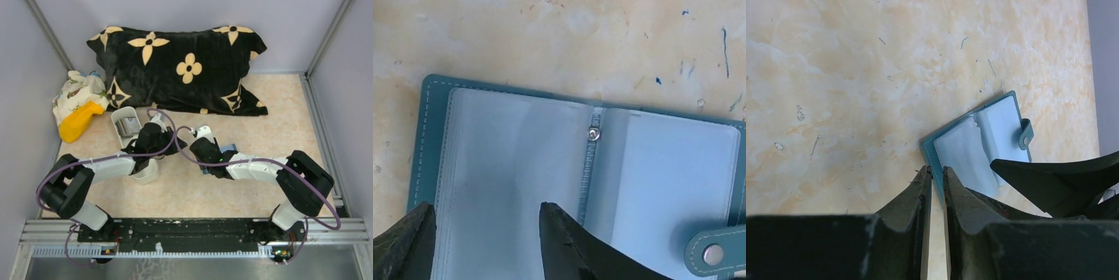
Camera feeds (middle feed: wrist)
(1) What is the distance between the camera and the blue-teal card holder at x=660, y=170?
Solution: 18.5cm
(2) What is the distance between the camera and point x=421, y=195?
Solution: 16.3cm
(3) What is the distance between the camera and point x=455, y=227?
Solution: 16.2cm
(4) What is the distance between the camera and point x=417, y=109?
Solution: 16.7cm
(5) What is the distance between the camera and point x=449, y=42?
Solution: 17.0cm
